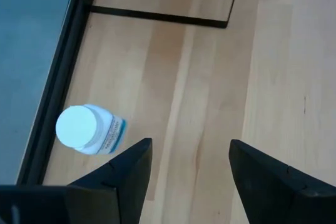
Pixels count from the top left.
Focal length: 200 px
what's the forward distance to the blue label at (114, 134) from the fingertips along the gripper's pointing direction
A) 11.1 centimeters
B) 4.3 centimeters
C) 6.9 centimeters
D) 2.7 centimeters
A
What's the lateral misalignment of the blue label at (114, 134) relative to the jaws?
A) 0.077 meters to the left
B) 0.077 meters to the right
A
